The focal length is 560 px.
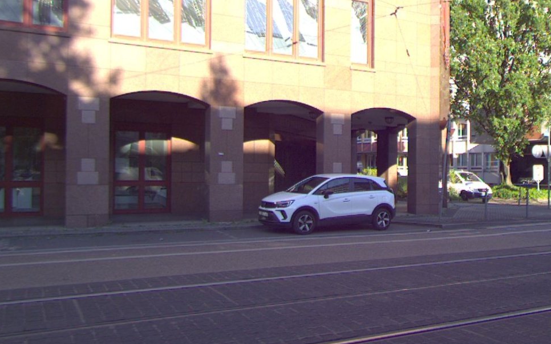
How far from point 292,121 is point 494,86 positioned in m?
19.2

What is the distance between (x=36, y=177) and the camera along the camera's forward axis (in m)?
18.3

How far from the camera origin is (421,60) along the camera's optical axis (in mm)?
19676

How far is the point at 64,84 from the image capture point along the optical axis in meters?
15.4

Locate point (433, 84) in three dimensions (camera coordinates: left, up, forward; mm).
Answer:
(-5723, 3057, 19704)

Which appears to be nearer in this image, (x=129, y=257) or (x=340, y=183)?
(x=129, y=257)

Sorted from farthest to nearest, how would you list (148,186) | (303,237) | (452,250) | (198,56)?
(148,186) > (198,56) > (303,237) > (452,250)

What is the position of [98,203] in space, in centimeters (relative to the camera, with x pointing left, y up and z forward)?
(457, -78, 1579)

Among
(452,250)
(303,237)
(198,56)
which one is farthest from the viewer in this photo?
(198,56)

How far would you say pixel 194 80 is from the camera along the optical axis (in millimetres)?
16669

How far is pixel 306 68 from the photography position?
18.0 m

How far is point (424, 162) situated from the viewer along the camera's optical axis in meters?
19.8

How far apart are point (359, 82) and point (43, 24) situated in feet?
30.5

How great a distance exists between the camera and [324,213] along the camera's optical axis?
15.7 m

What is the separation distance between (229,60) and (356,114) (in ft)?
30.7

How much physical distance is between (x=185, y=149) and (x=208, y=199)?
10.9ft

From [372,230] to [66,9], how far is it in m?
9.59

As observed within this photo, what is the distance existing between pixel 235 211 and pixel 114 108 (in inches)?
204

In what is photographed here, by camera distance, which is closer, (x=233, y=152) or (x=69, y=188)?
(x=69, y=188)

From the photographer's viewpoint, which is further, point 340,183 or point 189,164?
point 189,164

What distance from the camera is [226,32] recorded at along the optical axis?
55.7 ft

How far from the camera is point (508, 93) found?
34750mm

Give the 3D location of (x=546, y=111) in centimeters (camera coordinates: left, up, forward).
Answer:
(-1708, 371, 3342)
